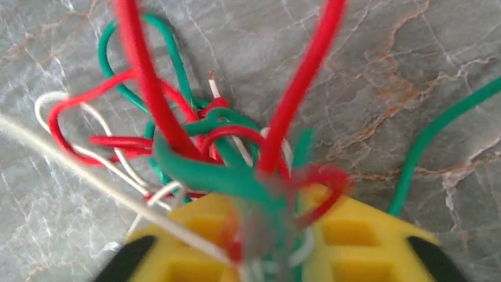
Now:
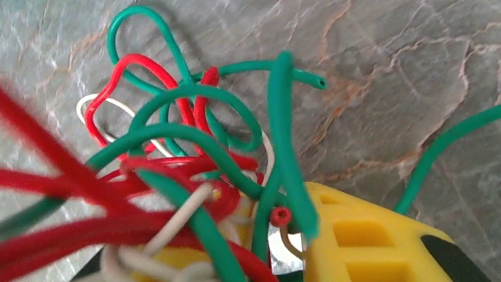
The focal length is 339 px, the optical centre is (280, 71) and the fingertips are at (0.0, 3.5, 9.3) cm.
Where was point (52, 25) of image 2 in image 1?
out of view
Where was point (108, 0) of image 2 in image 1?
out of view
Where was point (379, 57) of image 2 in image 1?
[446, 65]
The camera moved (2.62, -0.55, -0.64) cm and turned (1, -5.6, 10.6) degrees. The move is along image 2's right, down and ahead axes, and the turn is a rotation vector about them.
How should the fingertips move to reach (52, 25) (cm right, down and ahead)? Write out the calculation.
In image 1: out of view, so can't triangulate
Estimated depth ≈ 14.4 cm
Right of the camera = (x - centre x) × depth / focal length = (52 - 280) × 14.4 / 339 = -9.7 cm
Down from the camera = (y - centre y) × depth / focal length = (25 - 71) × 14.4 / 339 = -2.0 cm
Offset = (right, down, depth) - fingertips = (-9.7, -2.0, 14.4) - (0.0, 3.5, 9.3) = (-9.7, -5.5, 5.1) cm
Between the fingers? no
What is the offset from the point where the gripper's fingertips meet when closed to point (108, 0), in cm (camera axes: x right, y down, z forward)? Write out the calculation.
In image 1: out of view, so can't triangulate
Estimated depth ≈ 13.1 cm
Right of the camera = (x - centre x) × depth / focal length = (108 - 280) × 13.1 / 339 = -6.6 cm
Down from the camera = (y - centre y) × depth / focal length = (0 - 71) × 13.1 / 339 = -2.7 cm
Offset = (right, down, depth) - fingertips = (-6.6, -2.7, 13.1) - (0.0, 3.5, 9.3) = (-6.6, -6.2, 3.8) cm
Between the fingers? no
